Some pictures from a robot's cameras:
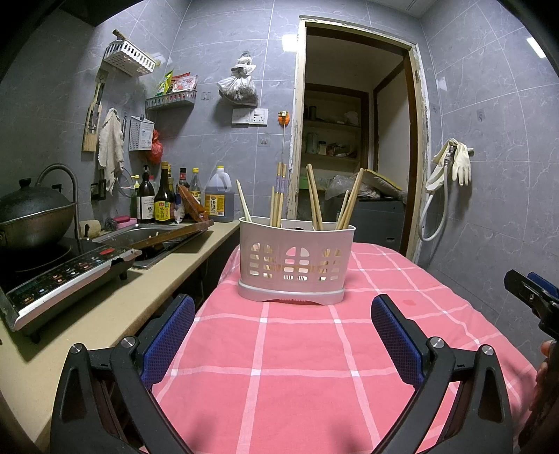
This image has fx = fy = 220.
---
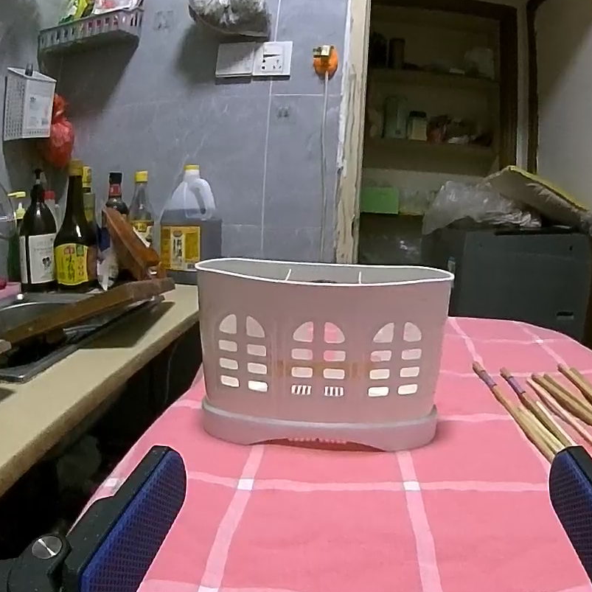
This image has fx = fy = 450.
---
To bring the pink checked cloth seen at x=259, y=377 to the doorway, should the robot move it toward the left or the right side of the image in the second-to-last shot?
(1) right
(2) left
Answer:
1
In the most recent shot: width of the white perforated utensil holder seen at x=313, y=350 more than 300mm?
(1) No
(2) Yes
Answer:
1
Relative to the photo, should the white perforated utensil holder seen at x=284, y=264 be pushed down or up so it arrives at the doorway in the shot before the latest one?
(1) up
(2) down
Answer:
1
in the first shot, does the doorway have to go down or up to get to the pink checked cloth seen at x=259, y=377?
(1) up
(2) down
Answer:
2
